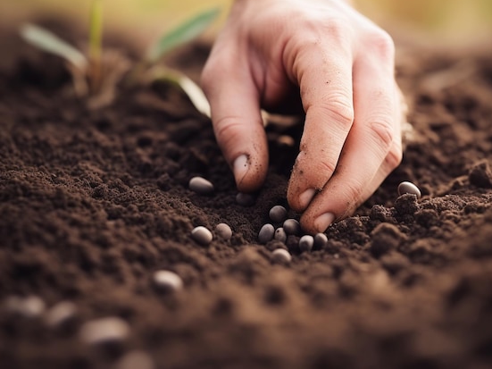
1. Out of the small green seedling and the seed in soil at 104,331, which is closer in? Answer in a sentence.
The seed in soil is closer.
